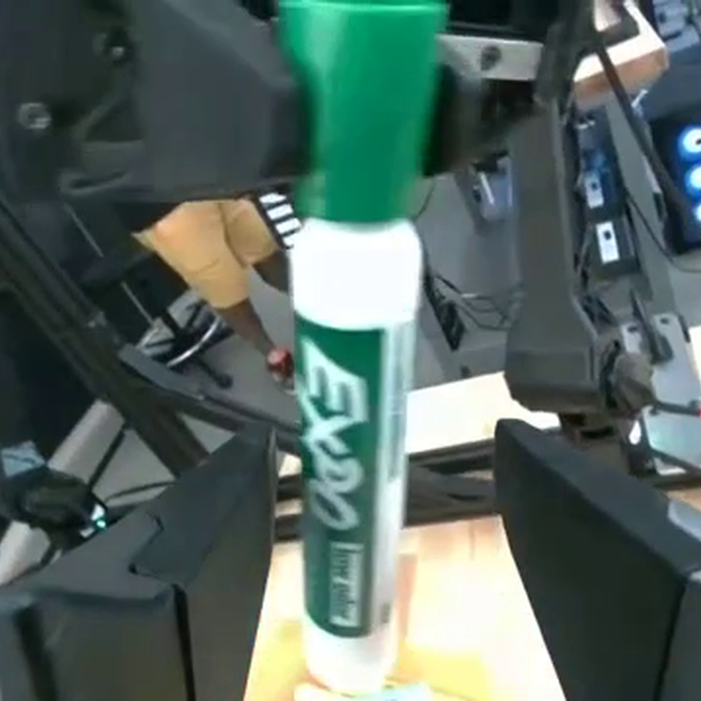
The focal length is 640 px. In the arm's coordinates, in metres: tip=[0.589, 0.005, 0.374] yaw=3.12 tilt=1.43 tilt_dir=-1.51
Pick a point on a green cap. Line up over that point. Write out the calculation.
Green cap: at (368, 117)
Spot straight below the gripper: (396, 453)
Offset right in the image ≈ 0.021 m (measured parallel to the ground, though from here the point appears left of the landing spot)
Offset up in the image ≈ -0.015 m (measured parallel to the ground, though from here the point appears above the landing spot)
Image right, in the arm's axes = (cos(yaw), sin(yaw)) = (cos(3.12), sin(3.12)) = (-1.000, 0.022)
Image up, in the arm's axes = (-sin(yaw), cos(yaw)) = (-0.022, -1.000)
Move = offset right × image right + offset up × image up = 0.021 × (-1.000, 0.022) + (-0.015) × (-0.022, -1.000) = (-0.021, 0.015) m
Target = tip + move = (0.589, 0.005) + (-0.021, 0.015) = (0.568, 0.020) m
Distance to move = √((-0.021)² + 0.015²) = 0.026 m
Lined up already (within 0.02 m)? 0.026 ≥ 0.02, so no
